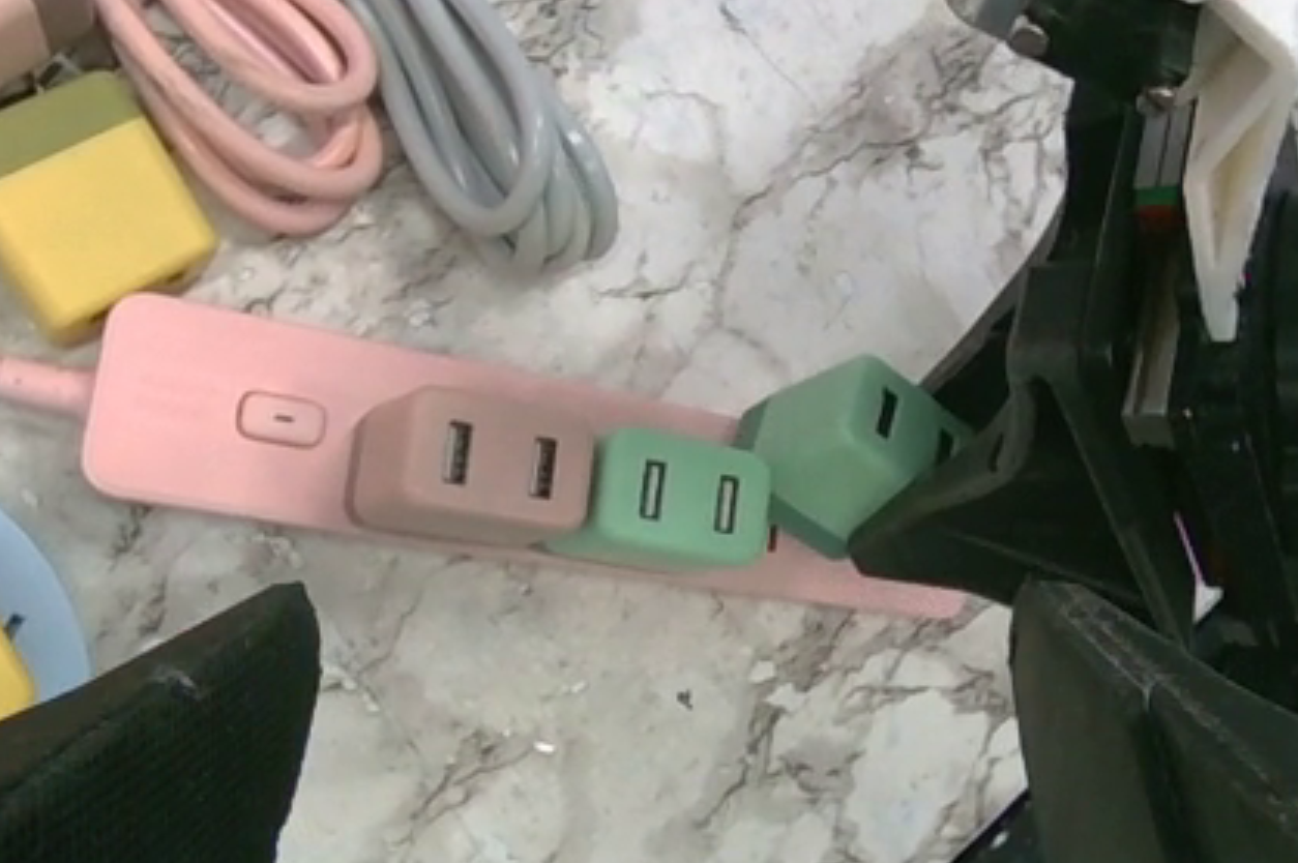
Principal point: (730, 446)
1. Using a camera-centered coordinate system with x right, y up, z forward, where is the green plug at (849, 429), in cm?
(2.6, 0.3, 29.2)
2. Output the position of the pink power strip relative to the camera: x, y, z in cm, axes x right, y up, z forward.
(-10.6, 1.1, 28.8)
